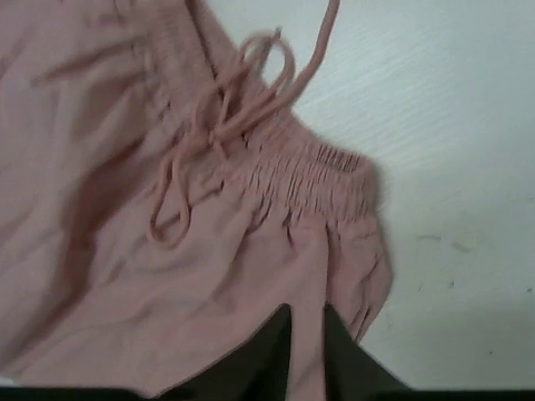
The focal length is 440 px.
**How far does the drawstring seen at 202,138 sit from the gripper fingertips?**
around 8.3 inches

